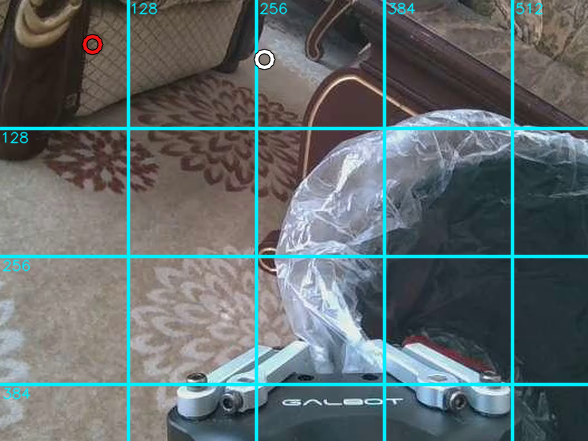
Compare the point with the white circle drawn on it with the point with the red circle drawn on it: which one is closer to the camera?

The point with the red circle drawn on it.

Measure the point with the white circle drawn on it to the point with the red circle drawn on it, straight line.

96.0 centimetres.

